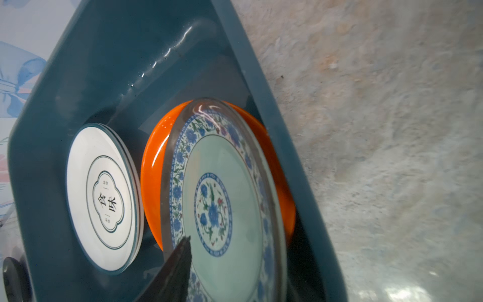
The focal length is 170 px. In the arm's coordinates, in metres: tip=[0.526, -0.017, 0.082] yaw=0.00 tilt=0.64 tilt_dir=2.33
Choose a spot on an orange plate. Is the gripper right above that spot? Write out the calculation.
Orange plate: at (151, 166)
Spot straight below the gripper: (237, 235)
Gap right in the image ≈ -0.103 m
Gap up in the image ≈ 0.035 m
Image right, in the arm's axes = (cos(yaw), sin(yaw)) = (cos(0.00), sin(0.00)) = (1.000, 0.000)
Image up, in the arm's axes = (-sin(yaw), cos(yaw)) = (0.000, 1.000)
Move = gap right × image right + gap up × image up = -0.103 × (1.000, 0.000) + 0.035 × (0.000, 1.000) = (-0.103, 0.035) m
New position = tip + move = (0.526, -0.017) + (-0.103, 0.035) = (0.423, 0.018) m
Distance to move = √((-0.103)² + 0.035²) = 0.109 m
Lined up (within 0.02 m)? 0.109 ≥ 0.02, so no
